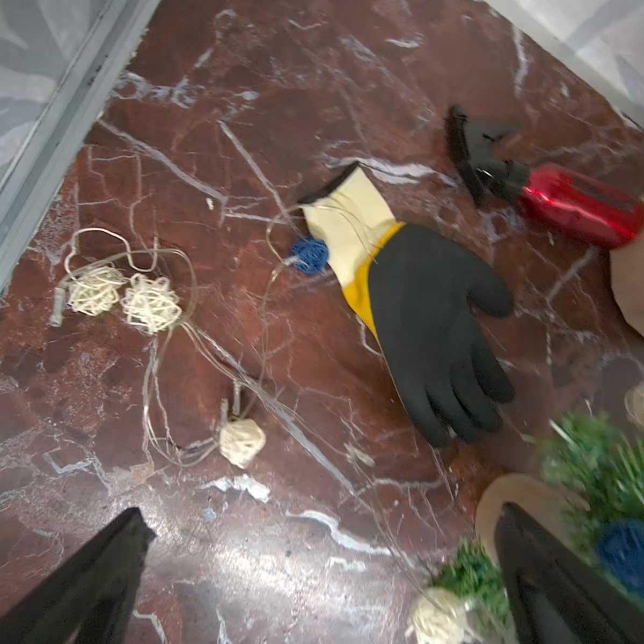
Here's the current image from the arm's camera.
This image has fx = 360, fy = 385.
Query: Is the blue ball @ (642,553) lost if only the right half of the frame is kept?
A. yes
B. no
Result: B
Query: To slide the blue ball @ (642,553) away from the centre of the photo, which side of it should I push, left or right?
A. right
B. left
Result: B
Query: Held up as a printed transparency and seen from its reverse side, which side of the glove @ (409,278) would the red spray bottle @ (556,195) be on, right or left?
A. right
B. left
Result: B
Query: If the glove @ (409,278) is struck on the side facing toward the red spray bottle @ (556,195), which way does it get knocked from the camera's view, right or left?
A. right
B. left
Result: B
